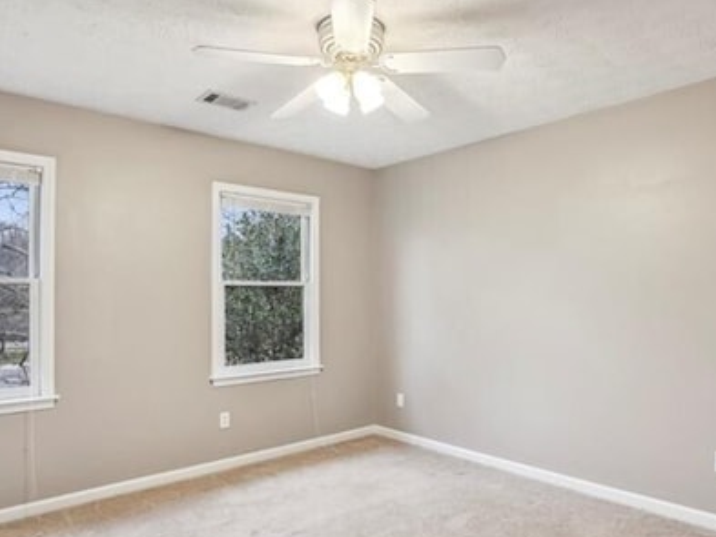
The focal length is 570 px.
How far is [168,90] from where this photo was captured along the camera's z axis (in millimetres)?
3428

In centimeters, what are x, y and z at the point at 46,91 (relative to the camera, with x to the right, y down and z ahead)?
(-177, -100, 349)

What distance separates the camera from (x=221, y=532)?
309 cm

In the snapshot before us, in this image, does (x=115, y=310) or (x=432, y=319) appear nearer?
(x=115, y=310)

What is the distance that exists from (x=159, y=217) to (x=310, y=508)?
219cm

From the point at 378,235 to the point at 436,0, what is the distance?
302 centimetres

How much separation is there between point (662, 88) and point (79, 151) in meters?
3.51

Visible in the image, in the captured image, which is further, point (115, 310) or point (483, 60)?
point (115, 310)

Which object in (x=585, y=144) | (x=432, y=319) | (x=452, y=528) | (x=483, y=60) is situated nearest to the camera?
(x=483, y=60)

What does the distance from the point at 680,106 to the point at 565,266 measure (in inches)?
45.2

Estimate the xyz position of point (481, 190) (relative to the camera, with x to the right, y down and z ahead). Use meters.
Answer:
(0.95, -0.59, 4.36)

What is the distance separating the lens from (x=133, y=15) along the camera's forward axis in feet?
8.44

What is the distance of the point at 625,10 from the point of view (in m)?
2.42

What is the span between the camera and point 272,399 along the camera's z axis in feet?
15.0

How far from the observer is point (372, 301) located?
527cm

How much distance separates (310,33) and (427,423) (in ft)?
10.5

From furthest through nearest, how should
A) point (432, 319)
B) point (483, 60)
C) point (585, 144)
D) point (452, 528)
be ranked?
point (432, 319) > point (585, 144) > point (452, 528) > point (483, 60)

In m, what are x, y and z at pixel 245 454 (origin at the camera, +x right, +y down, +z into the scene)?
(-0.86, 1.43, 4.37)

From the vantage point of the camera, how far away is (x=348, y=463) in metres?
4.32

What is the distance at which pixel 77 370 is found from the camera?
3.66 m

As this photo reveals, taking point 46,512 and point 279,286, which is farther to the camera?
point 279,286

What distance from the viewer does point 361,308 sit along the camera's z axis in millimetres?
5209

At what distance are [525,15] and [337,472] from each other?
3153 millimetres
